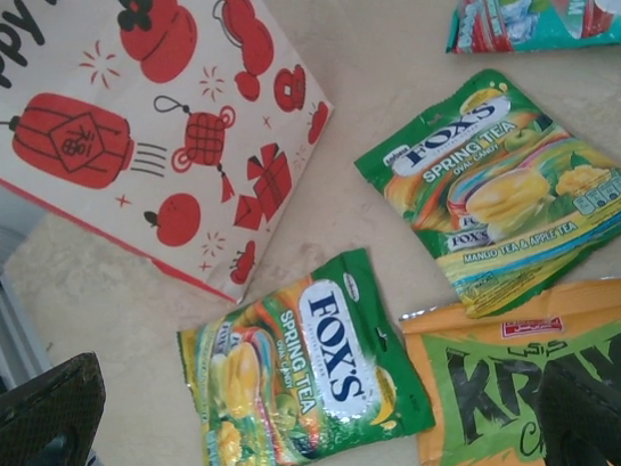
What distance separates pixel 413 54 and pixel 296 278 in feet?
0.785

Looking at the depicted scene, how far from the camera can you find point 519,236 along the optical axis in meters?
0.275

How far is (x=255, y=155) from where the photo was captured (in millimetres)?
353

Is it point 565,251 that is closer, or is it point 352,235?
point 565,251

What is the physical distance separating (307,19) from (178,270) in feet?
1.161

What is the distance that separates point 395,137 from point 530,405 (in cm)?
22.0

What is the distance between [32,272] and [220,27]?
0.427 m

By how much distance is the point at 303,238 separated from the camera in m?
0.387

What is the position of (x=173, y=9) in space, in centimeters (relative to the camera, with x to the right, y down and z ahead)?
(-8.3, -13.5, 27.0)

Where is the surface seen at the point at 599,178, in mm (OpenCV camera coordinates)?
(178, -34, 271)

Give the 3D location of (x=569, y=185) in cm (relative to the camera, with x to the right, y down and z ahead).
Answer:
(16.2, -3.0, 27.8)

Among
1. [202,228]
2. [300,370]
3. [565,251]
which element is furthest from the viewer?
[202,228]

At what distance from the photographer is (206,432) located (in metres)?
0.322

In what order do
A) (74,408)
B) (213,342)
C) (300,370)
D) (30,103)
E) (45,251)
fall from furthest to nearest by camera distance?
1. (45,251)
2. (213,342)
3. (300,370)
4. (30,103)
5. (74,408)

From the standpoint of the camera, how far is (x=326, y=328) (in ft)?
1.013

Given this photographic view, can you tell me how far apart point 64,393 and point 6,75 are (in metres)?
0.193

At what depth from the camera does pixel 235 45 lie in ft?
1.026

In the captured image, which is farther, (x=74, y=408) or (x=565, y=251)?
(x=565, y=251)

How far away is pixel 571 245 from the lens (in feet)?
0.876

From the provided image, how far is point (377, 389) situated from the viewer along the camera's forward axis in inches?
11.00

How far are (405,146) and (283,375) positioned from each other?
19.7 centimetres

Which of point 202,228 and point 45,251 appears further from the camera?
point 45,251

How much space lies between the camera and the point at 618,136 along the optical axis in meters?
0.300
